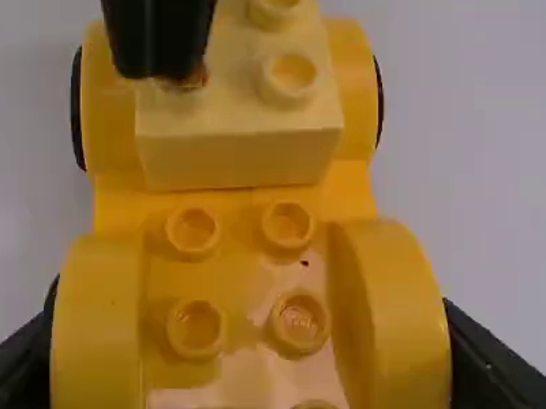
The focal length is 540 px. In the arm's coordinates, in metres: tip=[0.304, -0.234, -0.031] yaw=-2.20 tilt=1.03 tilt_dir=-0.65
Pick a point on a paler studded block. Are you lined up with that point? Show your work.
Paler studded block: pixel (238, 156)
Where the gripper would land if it went straight down: (249, 329)
Offset right in the image ≈ -0.003 m
Offset up in the image ≈ 0.019 m
Image right, in the arm's axes = (cos(yaw), sin(yaw)) = (cos(-2.20), sin(-2.20)) = (-0.589, -0.808)
Image up, in the arm's axes = (-sin(yaw), cos(yaw)) = (0.808, -0.589)
Move = offset right × image right + offset up × image up = -0.003 × (-0.589, -0.808) + 0.019 × (0.808, -0.589) = (0.017, -0.009) m
New position = tip + move = (0.304, -0.234) + (0.017, -0.009) = (0.321, -0.243) m
Distance to move = √(0.017² + (-0.009)²) = 0.019 m
Lined up (within 0.02 m)? 0.019 < 0.02, so yes
